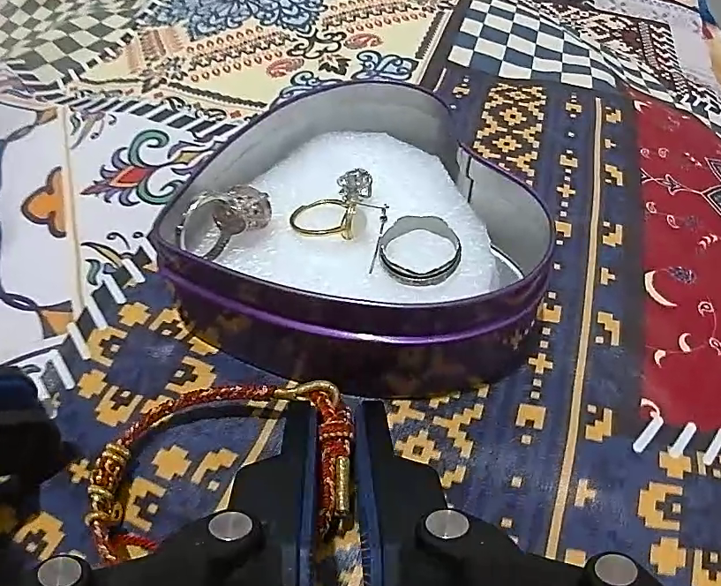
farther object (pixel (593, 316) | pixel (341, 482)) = pixel (593, 316)
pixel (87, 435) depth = 12.7cm
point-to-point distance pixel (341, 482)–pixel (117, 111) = 19.2cm
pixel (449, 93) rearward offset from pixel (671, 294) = 7.3cm
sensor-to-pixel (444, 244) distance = 14.5cm
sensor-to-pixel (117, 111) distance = 21.7cm
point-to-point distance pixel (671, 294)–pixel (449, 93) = 12.7cm
